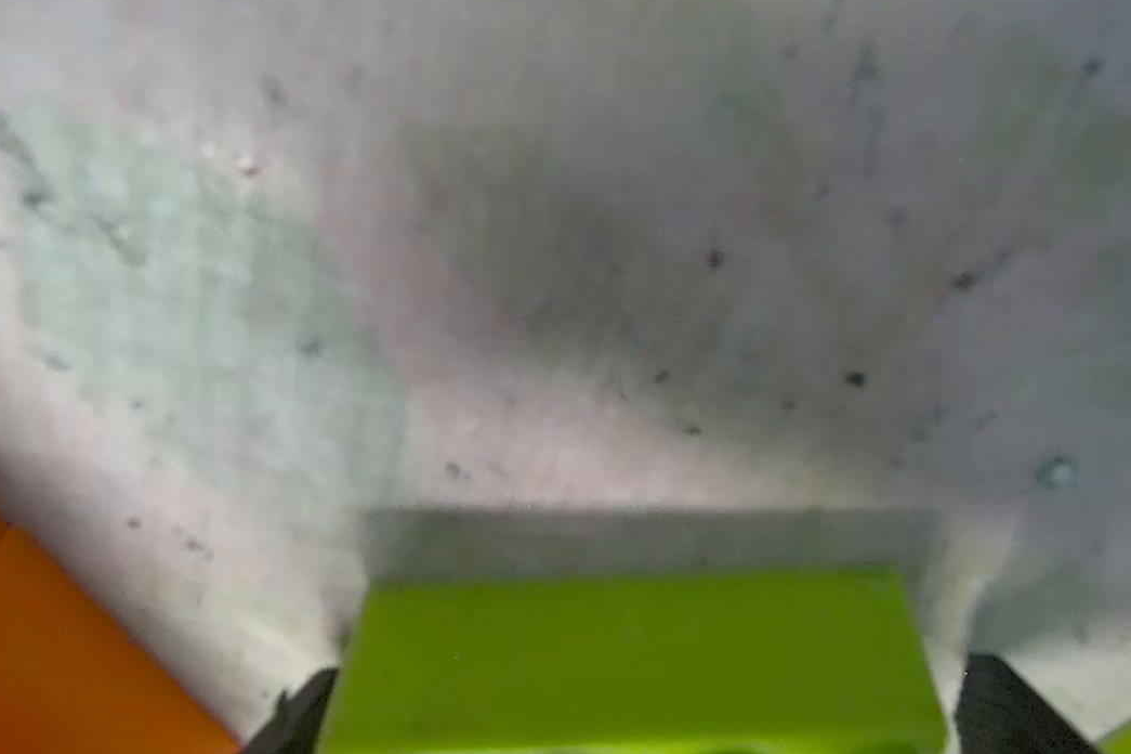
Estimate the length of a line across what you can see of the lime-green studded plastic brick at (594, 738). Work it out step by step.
Real size ≈ 6.3 cm
Opposite edges: (320, 738), (944, 738)
Size in the image = 944 − 320 = 624 px
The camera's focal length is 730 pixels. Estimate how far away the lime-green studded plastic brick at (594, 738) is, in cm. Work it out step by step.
Depth = focal length × real size ÷ size in the image = 730 × 6.3 ÷ 624 = 7.4 cm
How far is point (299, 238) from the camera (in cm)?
6.5
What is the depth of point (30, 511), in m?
0.081
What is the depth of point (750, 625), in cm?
8.3
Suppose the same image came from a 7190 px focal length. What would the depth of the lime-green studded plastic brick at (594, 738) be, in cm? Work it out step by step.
Depth = focal length × real size ÷ size in the image = 7190 × 6.3 ÷ 624 = 72.6 cm
